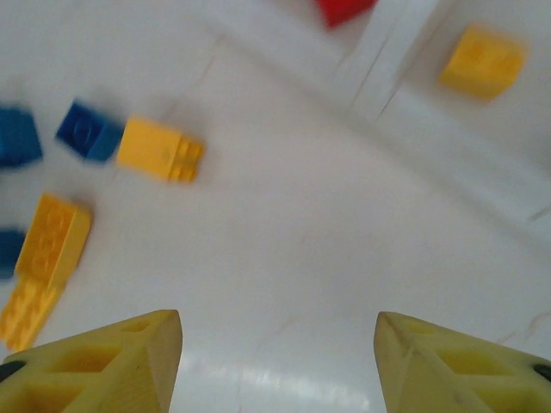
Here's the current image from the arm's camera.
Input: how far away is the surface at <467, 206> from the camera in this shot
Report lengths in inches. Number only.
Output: 7.8
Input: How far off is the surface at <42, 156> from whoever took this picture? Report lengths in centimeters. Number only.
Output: 25.9
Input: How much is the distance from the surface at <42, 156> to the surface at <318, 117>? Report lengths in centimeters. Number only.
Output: 21.2
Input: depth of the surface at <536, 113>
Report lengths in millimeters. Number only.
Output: 189
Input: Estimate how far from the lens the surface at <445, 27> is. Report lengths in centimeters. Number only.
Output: 19.7
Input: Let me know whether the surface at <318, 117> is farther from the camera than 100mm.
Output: Yes
